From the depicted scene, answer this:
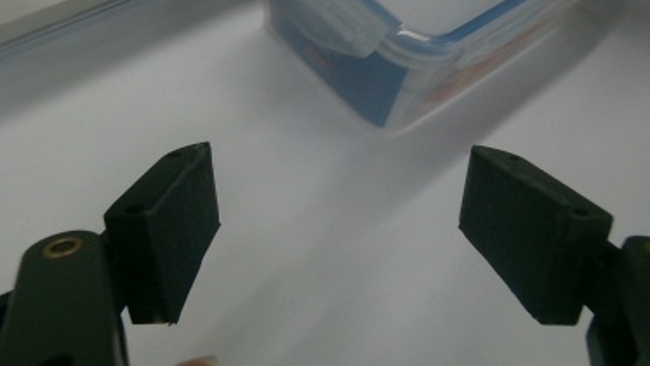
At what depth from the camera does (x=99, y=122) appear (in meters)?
0.181

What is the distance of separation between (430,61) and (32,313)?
5.37 inches

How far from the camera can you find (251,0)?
0.236 meters

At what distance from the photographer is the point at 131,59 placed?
202 millimetres

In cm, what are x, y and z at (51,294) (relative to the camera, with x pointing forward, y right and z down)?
(5.9, -4.4, 1.8)

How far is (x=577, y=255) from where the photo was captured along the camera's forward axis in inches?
2.99

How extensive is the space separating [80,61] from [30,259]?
17.1 cm

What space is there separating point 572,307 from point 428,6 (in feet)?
0.737

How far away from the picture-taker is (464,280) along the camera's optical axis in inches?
6.55

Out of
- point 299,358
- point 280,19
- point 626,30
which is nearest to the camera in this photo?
point 299,358

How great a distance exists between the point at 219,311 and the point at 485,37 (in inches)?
6.04

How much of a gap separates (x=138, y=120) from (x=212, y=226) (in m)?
0.108

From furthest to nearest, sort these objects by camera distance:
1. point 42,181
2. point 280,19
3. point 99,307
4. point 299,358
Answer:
1. point 280,19
2. point 42,181
3. point 299,358
4. point 99,307

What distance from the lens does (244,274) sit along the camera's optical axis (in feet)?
0.509

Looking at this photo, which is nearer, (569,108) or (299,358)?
(299,358)

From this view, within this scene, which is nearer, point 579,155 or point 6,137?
point 6,137

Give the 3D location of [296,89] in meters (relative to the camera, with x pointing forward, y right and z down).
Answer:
(0.206, -0.016, -0.052)

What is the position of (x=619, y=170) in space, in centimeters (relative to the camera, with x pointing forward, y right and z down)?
(20.7, 16.0, -0.7)

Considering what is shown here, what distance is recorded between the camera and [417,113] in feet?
0.654

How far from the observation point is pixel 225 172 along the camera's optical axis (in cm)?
17.6

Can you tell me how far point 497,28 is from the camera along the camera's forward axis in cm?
15.8

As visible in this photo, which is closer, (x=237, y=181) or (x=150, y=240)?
(x=150, y=240)

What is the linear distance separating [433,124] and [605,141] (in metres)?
0.101
